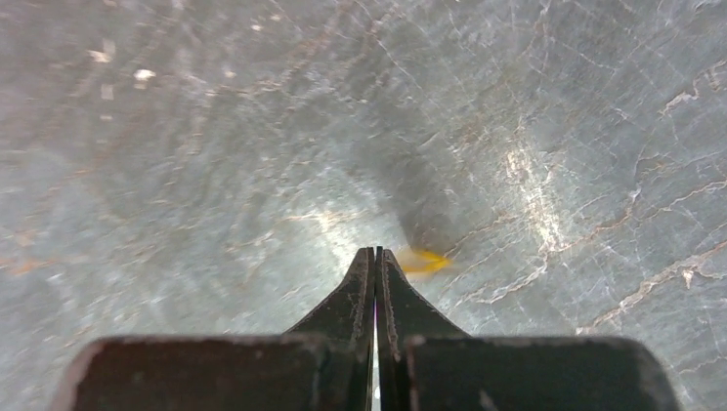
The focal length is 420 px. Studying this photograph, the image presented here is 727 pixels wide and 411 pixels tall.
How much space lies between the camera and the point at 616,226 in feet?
0.609

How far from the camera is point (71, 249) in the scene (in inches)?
9.51

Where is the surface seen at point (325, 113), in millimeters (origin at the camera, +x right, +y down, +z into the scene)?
(-18, -44, 202)

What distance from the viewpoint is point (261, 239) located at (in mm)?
219

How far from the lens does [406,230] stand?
8.02 inches

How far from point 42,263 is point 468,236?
0.239 m

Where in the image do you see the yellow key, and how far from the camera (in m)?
(424, 262), 0.204 m

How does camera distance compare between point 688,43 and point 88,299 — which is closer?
point 688,43

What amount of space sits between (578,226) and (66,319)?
0.934 ft

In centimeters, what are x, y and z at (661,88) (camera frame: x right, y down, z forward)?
(12.7, -5.0, 17.4)

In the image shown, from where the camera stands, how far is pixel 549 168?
0.187 m

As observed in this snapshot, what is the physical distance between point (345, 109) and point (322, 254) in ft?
0.237

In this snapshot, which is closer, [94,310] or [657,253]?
[657,253]

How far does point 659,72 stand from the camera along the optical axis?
173 millimetres

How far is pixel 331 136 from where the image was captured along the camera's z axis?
204mm

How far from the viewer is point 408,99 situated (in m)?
0.194

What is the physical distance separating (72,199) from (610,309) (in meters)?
0.284

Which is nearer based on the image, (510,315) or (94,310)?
(510,315)
